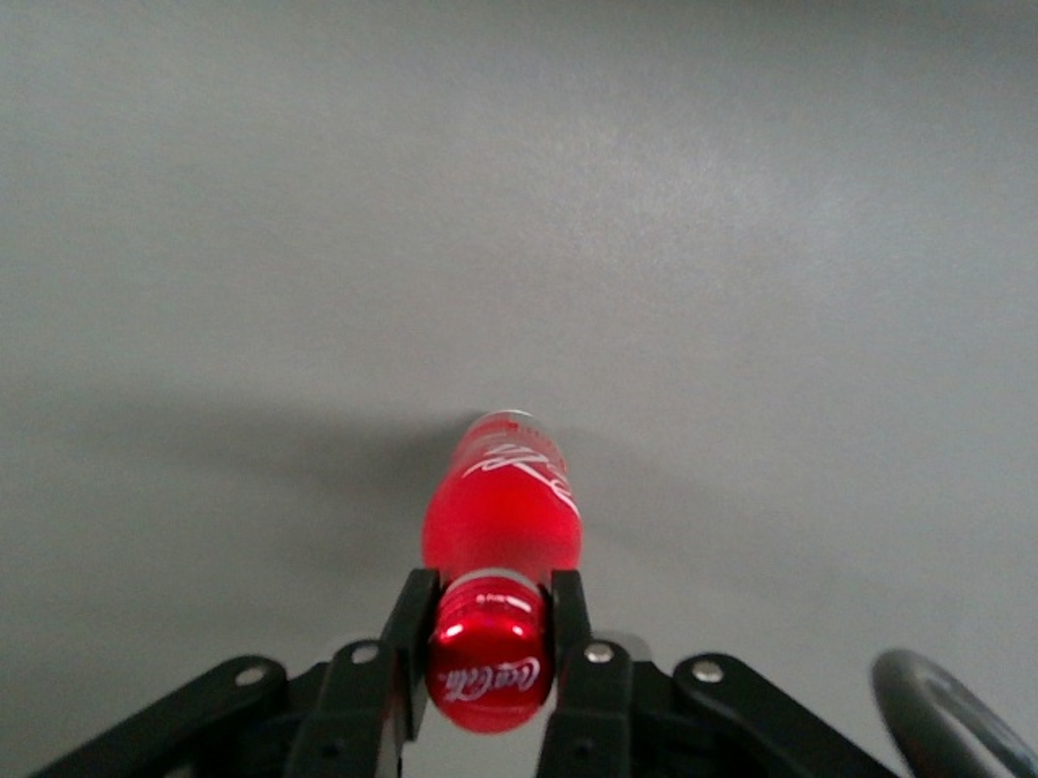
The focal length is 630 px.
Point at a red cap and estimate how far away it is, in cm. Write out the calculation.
Position in the image: (488, 671)
Endpoints: (489, 571), (489, 731)
Span in the image = 731 - 571 = 160 px
True span ≈ 3.0 cm
Depth = focal length × true span / span in the image = 630 × 3.0 / 160 = 11.8 cm
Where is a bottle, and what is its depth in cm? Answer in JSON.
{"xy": [503, 517], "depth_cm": 16.4}
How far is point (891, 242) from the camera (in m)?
0.308
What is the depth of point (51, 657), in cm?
32.1
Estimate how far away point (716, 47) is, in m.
0.294
